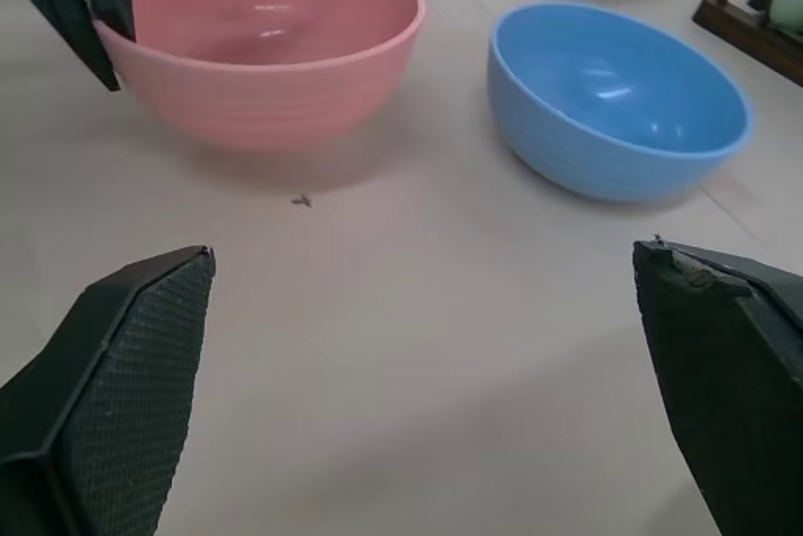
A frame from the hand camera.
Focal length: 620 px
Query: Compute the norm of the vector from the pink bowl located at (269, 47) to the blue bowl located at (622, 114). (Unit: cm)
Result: Around 20.5 centimeters.
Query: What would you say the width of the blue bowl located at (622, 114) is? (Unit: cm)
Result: About 11.1 centimeters.
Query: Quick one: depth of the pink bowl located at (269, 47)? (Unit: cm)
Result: It's about 33.4 centimeters away.
